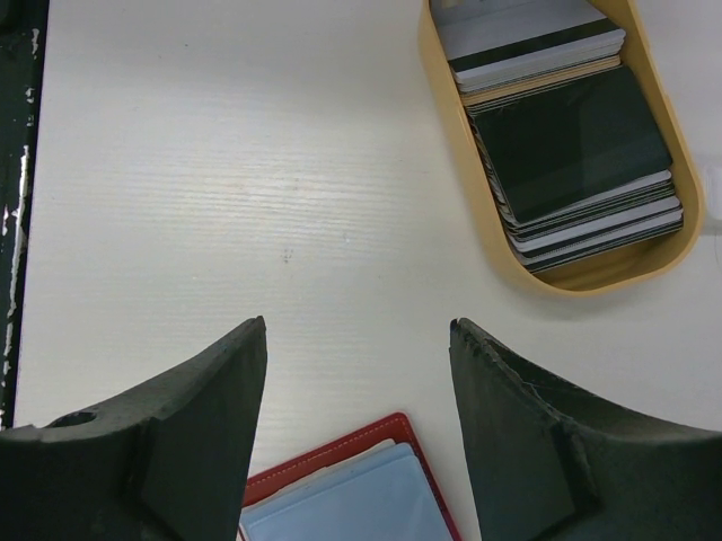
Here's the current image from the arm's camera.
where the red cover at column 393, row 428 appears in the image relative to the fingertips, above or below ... below
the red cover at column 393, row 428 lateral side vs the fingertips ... right
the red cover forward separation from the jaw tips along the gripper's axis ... 1.7 cm
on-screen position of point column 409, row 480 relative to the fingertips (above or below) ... below
